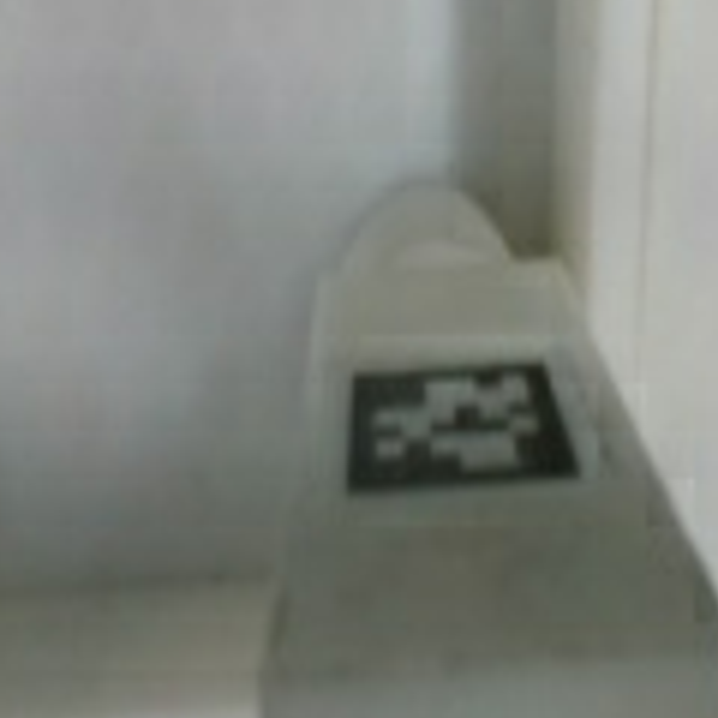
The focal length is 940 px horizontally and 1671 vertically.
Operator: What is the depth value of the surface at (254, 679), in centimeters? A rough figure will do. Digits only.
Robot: 14
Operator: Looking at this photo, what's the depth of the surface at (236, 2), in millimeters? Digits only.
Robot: 141
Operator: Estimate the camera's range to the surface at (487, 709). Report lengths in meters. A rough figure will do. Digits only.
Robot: 0.06
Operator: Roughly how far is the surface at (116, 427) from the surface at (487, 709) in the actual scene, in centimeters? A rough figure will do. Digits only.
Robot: 10
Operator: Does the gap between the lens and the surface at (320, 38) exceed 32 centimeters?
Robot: no
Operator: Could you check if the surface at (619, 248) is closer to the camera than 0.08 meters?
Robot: no
